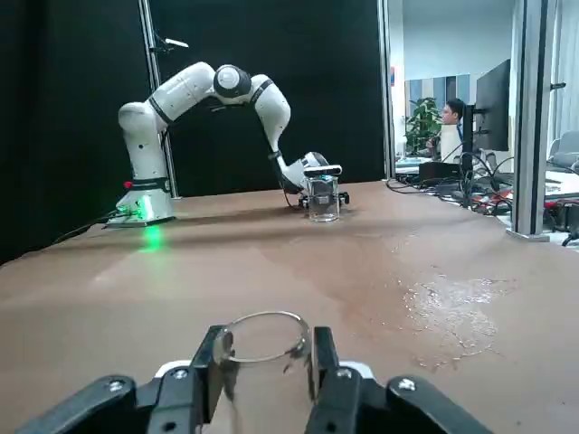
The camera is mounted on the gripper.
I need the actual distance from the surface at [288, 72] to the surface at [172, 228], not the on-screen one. 41.9 in.
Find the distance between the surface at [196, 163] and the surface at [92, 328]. 58.9 in.
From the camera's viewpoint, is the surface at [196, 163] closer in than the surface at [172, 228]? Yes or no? No.
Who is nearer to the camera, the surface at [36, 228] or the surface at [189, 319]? The surface at [189, 319].
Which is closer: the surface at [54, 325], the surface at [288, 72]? The surface at [54, 325].
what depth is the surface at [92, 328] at 18.2 in.
